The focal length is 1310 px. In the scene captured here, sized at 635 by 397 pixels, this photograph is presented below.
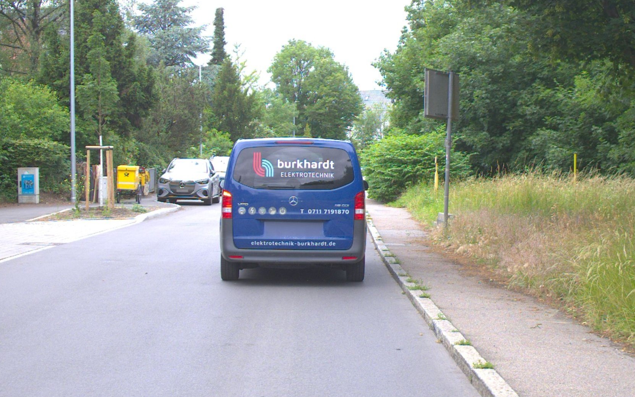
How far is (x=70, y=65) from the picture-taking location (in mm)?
45827

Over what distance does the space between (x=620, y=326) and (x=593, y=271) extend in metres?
0.62

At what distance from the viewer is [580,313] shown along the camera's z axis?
1313cm

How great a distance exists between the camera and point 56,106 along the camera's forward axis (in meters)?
43.4

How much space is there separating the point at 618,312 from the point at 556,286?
108 inches

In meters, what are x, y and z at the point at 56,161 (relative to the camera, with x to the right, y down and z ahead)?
(-8.62, -1.21, 43.28)

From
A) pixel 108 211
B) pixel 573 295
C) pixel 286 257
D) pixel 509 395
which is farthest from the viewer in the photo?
pixel 108 211

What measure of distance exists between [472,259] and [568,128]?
29714mm

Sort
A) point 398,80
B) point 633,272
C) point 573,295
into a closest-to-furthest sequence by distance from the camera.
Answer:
1. point 633,272
2. point 573,295
3. point 398,80

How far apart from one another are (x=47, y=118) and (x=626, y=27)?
26.3m

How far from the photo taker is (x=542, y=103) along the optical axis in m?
48.3

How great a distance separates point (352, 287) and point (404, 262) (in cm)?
269

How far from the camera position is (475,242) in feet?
72.9

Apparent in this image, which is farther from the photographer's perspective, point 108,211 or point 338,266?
point 108,211

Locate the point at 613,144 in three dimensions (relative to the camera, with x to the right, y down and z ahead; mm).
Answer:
(9851, -1776, 43707)

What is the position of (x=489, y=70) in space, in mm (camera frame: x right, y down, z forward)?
(6569, -4857, 49947)

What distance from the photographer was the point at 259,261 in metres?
15.8

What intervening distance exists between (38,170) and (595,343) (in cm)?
3250

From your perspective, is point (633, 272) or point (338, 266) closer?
point (633, 272)

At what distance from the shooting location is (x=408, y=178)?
155 ft

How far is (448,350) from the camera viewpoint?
10.9m

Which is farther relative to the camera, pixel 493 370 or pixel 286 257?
pixel 286 257

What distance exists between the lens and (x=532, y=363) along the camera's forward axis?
31.8 ft
